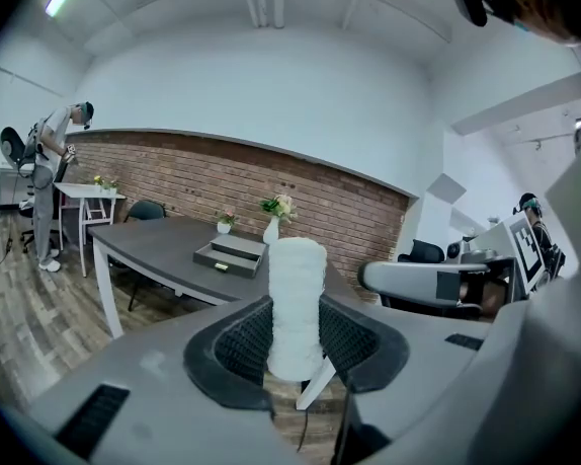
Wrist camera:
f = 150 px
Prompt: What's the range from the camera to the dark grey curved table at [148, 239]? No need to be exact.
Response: 0.52 metres

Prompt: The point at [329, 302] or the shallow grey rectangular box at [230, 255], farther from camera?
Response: The shallow grey rectangular box at [230, 255]

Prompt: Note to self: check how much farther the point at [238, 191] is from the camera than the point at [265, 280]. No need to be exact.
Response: 0.56 metres

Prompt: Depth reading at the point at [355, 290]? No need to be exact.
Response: 1.27 metres

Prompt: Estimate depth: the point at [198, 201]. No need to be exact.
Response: 1.10 metres

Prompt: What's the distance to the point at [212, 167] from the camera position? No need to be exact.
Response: 1.07 metres

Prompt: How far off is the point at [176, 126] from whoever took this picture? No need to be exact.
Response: 0.88 metres

